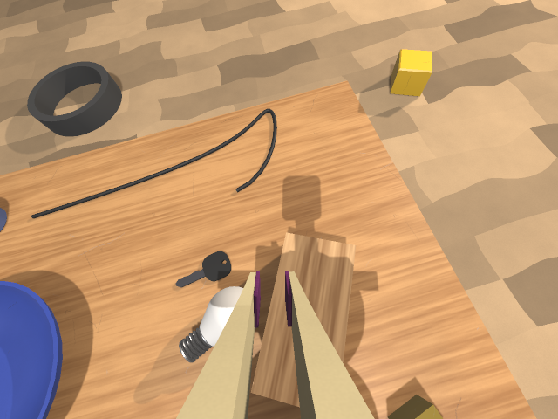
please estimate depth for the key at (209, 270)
Approx. 0.214 meters
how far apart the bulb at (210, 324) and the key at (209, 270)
Approx. 0.053 meters
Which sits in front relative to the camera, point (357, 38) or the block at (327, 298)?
The block at (327, 298)
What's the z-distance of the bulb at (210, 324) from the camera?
Approx. 0.169 meters
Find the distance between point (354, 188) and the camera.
Approx. 0.236 meters
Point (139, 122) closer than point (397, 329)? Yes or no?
No
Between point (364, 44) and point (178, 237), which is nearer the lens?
Point (178, 237)
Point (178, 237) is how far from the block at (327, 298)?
Approx. 0.142 meters
